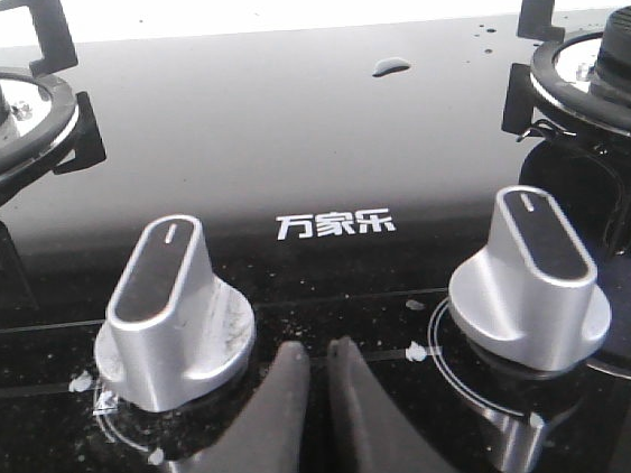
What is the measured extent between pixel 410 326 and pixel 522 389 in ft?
0.123

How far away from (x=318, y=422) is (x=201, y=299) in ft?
0.140

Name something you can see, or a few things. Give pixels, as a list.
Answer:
- water drop [391, 67]

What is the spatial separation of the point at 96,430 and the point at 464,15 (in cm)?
43.9

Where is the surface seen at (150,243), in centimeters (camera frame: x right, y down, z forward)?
(-4.3, 0.2, 14.5)

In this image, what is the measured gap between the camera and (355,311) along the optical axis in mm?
185

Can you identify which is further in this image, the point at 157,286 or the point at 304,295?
the point at 304,295

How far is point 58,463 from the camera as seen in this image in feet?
0.480

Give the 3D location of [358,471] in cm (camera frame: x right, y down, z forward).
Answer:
(0.5, 3.0, 7.1)

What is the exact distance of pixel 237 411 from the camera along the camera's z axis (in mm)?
155

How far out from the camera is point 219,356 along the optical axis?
141mm

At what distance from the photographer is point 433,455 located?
7.5 cm

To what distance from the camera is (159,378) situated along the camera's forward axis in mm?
132

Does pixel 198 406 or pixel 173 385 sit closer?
pixel 173 385

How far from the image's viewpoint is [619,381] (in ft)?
0.514

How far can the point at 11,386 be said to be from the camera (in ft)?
0.551

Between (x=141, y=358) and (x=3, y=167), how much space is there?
18.5 cm

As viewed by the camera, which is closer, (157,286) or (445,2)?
(157,286)
